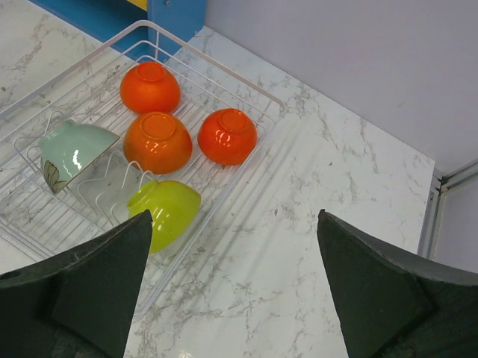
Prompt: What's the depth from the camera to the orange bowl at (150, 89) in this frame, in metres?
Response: Approx. 0.507 m

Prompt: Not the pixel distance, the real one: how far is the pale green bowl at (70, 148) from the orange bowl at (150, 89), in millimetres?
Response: Approx. 193 mm

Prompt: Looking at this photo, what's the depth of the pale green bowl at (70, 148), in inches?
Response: Approx. 14.4 in

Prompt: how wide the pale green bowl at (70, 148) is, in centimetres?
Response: Approx. 9.0 cm

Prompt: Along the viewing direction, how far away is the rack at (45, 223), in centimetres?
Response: Approx. 43.6 cm

